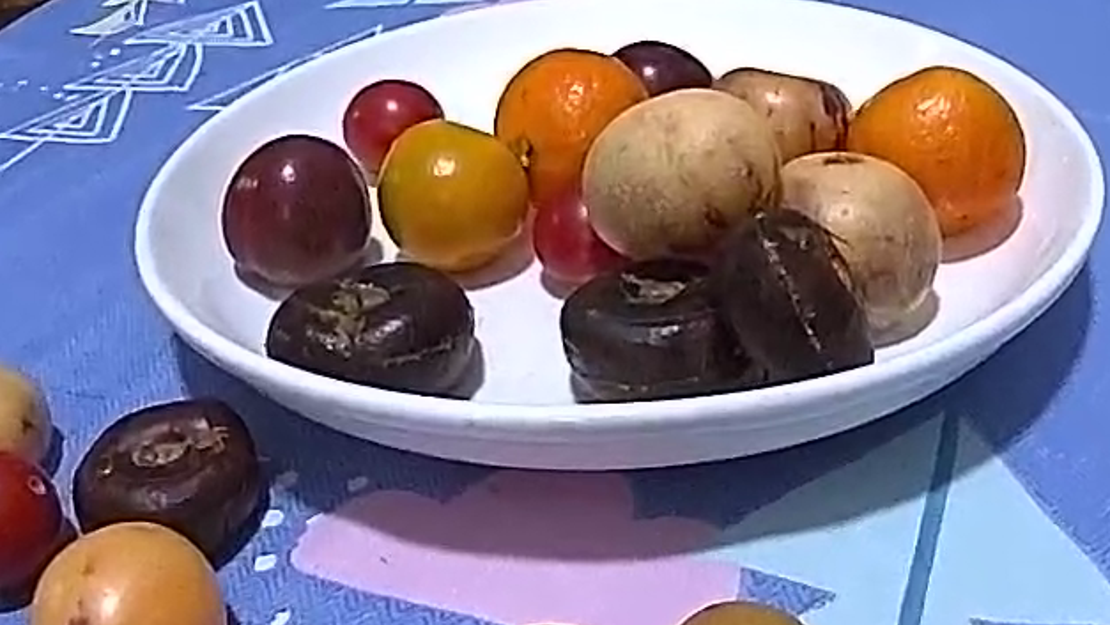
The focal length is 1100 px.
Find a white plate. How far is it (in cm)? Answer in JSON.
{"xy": [521, 415], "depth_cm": 18.6}
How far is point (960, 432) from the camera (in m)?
0.232
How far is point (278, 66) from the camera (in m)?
0.456
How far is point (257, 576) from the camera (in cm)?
21.3
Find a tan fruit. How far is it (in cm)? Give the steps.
Location: (678, 167)
Opposite edges: (597, 232), (756, 114)
Apparent size = √((756 − 597)² + (232 − 114)²) = 198 px
Real size ≈ 4.2 cm
Depth = focal length × real size ÷ apparent size = 1100 × 4.2 ÷ 198 = 23.3 cm
